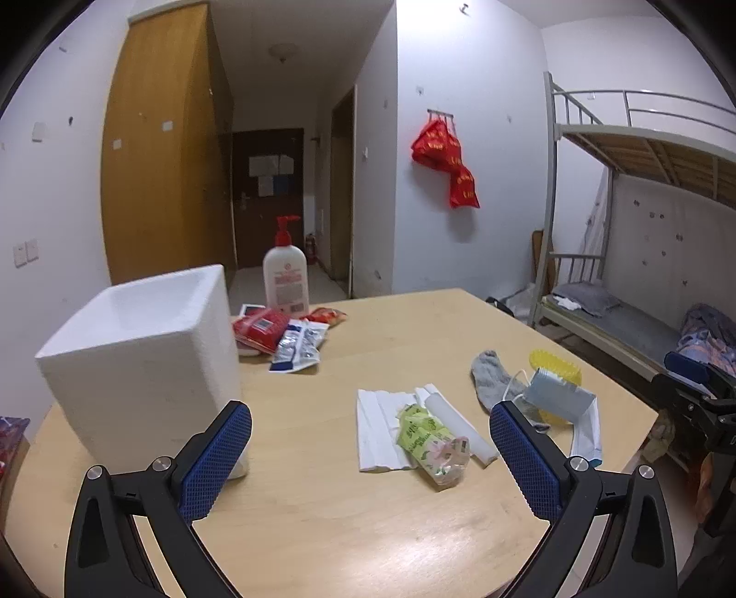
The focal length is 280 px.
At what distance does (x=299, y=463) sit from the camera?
0.248 m

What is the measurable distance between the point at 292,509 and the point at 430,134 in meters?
1.844

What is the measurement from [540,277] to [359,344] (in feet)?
4.633

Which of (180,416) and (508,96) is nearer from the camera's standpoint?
(180,416)

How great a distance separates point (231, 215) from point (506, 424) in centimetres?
415.4

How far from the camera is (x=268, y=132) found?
3214 mm

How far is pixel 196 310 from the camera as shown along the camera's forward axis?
7.06 inches

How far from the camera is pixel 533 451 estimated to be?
0.072 meters

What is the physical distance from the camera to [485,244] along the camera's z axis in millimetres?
1980

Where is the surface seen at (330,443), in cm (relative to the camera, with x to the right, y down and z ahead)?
(-4.1, 12.9, 27.6)

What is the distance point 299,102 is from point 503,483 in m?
4.581

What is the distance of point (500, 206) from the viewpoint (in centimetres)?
189.4

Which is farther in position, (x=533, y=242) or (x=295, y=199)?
(x=295, y=199)

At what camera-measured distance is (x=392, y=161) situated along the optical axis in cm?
157.8

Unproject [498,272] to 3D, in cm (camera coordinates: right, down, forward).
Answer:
(105.4, -39.3, 213.7)

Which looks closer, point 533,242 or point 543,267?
point 543,267

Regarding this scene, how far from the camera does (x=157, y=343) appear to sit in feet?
0.484
